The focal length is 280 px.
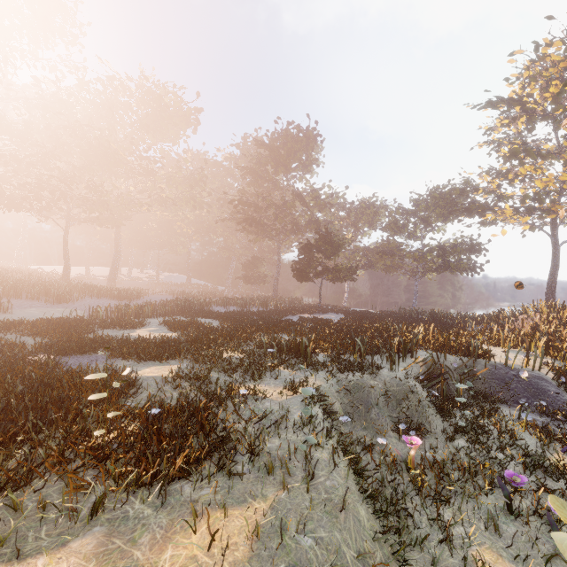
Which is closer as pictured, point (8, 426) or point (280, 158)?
point (8, 426)

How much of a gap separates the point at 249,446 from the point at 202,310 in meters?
21.9

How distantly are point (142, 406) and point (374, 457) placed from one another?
5.50 meters

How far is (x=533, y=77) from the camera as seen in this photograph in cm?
3111

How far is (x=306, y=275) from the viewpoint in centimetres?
2956

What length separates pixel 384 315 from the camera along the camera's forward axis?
94.1 feet

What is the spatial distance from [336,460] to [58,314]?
2557 centimetres

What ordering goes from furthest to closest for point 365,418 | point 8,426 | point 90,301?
point 90,301, point 365,418, point 8,426

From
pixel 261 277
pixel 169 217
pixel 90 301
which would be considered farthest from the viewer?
pixel 169 217

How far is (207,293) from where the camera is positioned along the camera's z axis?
46281 millimetres

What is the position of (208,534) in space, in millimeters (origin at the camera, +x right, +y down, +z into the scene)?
(-856, 2871, 3240)

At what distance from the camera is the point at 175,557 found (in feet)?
9.70

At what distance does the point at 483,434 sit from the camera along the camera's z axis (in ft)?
25.7

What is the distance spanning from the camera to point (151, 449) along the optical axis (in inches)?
189

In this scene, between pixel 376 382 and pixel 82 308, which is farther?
pixel 82 308

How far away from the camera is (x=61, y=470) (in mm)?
4203

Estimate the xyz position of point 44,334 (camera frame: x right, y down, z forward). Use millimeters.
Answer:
(-10626, 2267, 12617)

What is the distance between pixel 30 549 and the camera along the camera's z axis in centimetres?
299

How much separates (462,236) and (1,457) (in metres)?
45.8

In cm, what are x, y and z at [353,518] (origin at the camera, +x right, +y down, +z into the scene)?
(90, 300, 361)

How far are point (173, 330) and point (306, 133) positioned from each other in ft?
116

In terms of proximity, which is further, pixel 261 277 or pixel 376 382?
pixel 261 277

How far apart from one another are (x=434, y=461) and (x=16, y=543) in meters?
7.09
